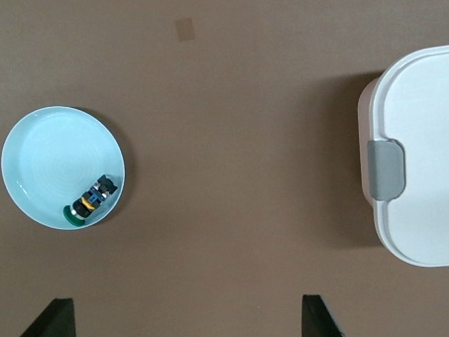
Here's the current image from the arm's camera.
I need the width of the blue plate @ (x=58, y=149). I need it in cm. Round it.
18
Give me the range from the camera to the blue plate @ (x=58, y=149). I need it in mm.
574
